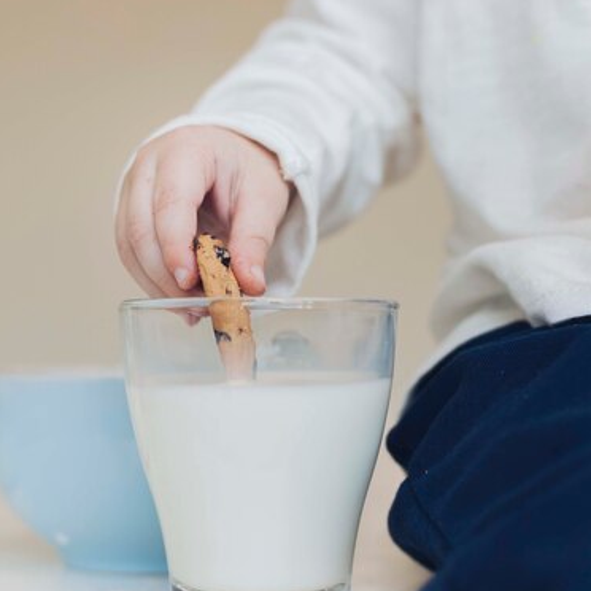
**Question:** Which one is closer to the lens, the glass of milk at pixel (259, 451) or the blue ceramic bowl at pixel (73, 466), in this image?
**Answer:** Closer: the glass of milk

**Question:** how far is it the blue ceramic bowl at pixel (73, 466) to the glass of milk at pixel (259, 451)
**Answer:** Estimated: 13.3 centimetres.

